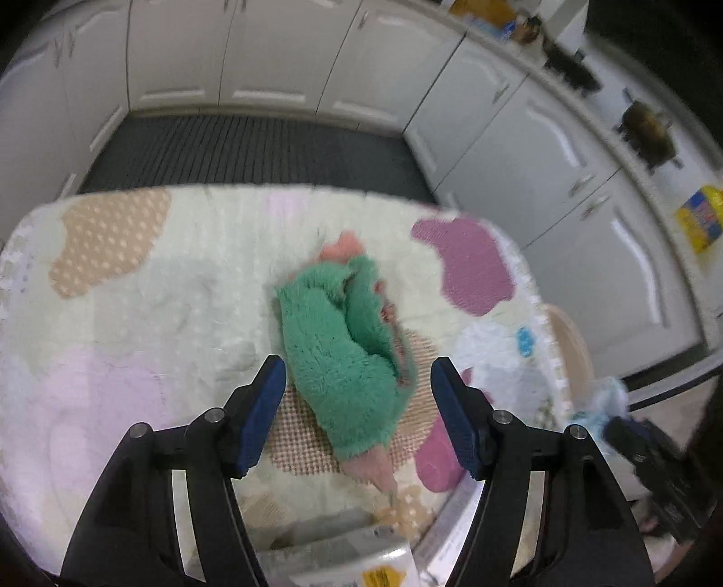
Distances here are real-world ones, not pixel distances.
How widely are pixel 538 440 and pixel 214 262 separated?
195 mm

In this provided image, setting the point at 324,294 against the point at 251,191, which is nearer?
the point at 324,294

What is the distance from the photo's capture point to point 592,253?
504 millimetres

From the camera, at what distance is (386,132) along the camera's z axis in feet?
4.112

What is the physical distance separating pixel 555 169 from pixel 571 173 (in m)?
0.057

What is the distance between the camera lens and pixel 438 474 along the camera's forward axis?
15.7cm

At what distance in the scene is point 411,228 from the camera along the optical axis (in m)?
0.250

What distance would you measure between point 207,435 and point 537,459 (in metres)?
0.096

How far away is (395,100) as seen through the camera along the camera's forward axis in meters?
1.078

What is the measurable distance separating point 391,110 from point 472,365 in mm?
1338

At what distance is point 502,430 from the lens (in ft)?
0.218

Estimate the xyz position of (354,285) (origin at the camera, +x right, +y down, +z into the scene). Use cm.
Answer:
(-0.2, -0.6, 15.4)

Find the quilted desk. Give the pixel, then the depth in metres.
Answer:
[135,292], 0.138 metres

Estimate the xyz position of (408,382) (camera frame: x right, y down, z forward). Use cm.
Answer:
(2.5, 4.2, 13.1)

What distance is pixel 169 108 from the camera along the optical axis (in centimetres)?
81.5

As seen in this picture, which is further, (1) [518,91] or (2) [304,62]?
(2) [304,62]

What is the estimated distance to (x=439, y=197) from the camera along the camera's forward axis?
1065 millimetres

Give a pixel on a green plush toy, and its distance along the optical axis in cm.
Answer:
[342, 347], 13.5 cm

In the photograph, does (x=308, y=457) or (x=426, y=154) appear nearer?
(x=308, y=457)
